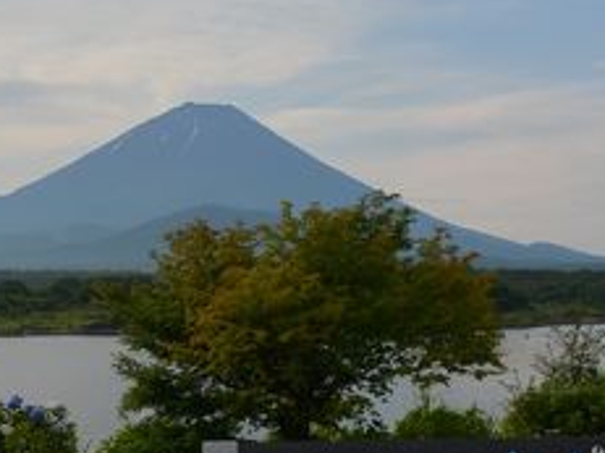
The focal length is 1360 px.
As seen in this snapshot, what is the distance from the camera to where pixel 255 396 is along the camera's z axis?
53.8 feet

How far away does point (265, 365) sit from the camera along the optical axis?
16411 millimetres

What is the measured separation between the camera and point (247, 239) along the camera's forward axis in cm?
1794

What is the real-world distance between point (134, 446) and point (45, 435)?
102cm

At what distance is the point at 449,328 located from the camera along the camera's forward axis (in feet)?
57.0

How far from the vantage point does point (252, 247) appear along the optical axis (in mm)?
17778

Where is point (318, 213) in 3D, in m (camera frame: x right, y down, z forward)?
(0.19, -0.16, 17.68)

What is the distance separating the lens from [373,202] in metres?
18.4

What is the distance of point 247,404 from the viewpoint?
1634cm

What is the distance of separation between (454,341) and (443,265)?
978 mm

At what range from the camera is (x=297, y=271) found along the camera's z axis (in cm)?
1645

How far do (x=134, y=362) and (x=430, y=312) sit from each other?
3739 millimetres

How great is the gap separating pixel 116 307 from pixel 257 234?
2109mm

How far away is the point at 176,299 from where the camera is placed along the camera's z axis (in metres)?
17.3

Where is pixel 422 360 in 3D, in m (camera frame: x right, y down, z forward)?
(1.51, 1.70, 17.54)

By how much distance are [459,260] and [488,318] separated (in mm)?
875

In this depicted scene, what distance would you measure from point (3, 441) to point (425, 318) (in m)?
5.48

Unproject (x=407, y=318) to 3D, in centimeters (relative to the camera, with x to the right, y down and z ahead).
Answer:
(128, 115, 1713)
